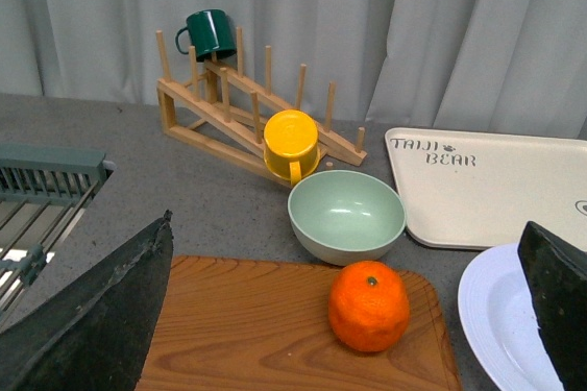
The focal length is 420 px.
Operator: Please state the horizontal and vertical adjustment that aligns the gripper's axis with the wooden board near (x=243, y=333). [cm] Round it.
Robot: The in-plane displacement from the gripper axis to the wooden board near (x=243, y=333) amounts to 7 cm left and 27 cm down.
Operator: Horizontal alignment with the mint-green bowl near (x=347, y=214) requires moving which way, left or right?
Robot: Hmm, right.
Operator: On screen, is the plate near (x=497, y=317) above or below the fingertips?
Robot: In the image, the plate near (x=497, y=317) is below the fingertips.
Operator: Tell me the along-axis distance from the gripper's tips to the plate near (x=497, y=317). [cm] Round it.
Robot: About 20 cm.
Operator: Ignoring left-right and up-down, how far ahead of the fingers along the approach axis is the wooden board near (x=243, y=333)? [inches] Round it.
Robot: About 7 in along the axis.
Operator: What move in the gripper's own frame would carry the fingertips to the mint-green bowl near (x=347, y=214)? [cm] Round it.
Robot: Move the gripper 5 cm right, 26 cm down and 35 cm forward.
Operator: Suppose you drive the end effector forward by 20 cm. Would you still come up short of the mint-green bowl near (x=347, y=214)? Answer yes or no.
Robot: yes
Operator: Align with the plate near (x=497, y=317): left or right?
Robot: Right for the plate near (x=497, y=317).
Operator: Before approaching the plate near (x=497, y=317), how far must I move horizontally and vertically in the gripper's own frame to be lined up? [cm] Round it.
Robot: The alignment correction needed for the plate near (x=497, y=317) in gripper coordinates is 18 cm right and 28 cm down.
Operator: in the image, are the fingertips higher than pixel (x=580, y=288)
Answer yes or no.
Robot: Yes.
